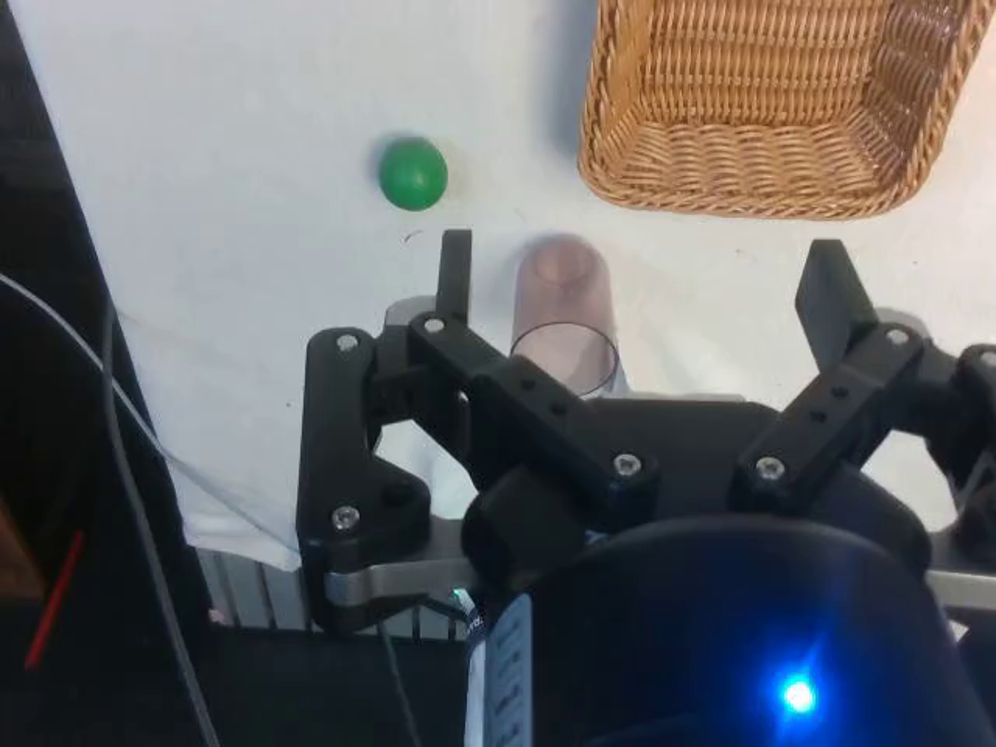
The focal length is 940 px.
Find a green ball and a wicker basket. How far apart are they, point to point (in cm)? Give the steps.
Green ball: at (413, 164), depth ≈ 57.6 cm
Wicker basket: at (732, 108), depth ≈ 56.2 cm
Offset in the image plane ≈ 19.2 cm
Depth offset = 57.6 − 56.2 = 1.4 cm
Straight-line distance = √(offset in the image plane² + depth offset²) = √(19.2² + 1.4²) = 19.3 cm
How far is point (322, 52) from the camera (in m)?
0.560
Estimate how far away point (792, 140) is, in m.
0.568
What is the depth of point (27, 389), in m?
1.637
